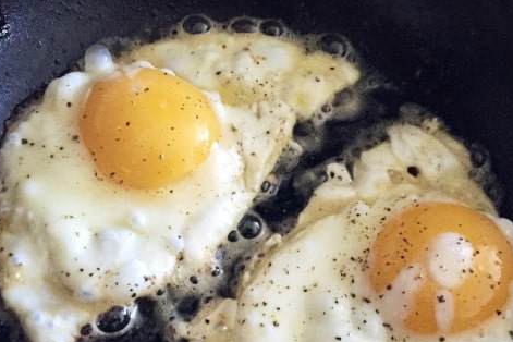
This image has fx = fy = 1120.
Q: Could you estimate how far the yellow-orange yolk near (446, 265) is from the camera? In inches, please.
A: ~12.3 in
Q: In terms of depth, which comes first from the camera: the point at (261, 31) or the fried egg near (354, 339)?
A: the fried egg near (354, 339)
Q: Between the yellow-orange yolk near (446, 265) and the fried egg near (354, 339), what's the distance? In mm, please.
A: ~33 mm
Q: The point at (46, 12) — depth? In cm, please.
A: ~35.5 cm
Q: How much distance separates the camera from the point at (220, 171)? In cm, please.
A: ~33.9 cm
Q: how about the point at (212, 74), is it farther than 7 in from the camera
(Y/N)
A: Y
